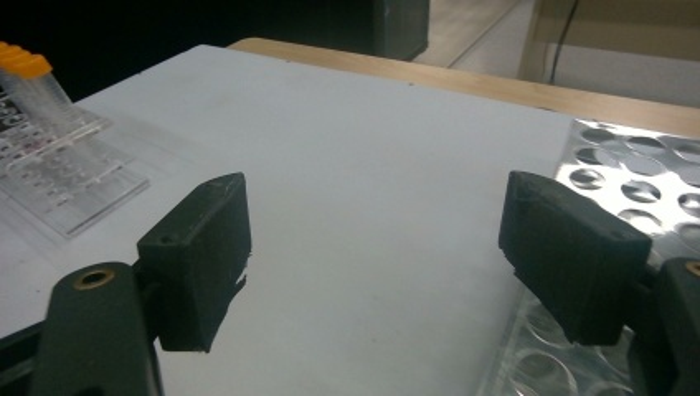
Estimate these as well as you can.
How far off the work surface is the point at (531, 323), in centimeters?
2.4cm

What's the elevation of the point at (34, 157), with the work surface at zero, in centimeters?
7.0cm

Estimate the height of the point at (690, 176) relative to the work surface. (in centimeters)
6.8cm

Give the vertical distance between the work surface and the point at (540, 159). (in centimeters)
0.0cm

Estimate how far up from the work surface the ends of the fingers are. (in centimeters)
12.4cm

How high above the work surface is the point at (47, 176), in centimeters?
3.2cm

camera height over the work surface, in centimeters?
20.6cm

